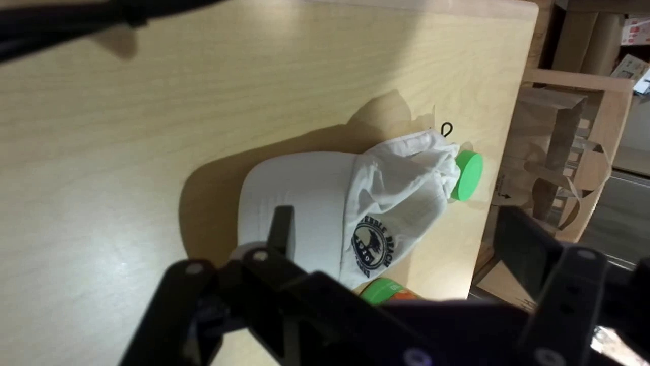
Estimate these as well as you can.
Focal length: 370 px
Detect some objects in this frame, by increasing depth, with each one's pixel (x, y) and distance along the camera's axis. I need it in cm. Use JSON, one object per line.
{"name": "white baseball cap", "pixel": [356, 216], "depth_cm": 26.4}
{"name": "green round lid", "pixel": [470, 163], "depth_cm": 48.6}
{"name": "cardboard box", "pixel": [589, 42], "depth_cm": 272.9}
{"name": "cardboard box", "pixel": [631, 67], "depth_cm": 277.8}

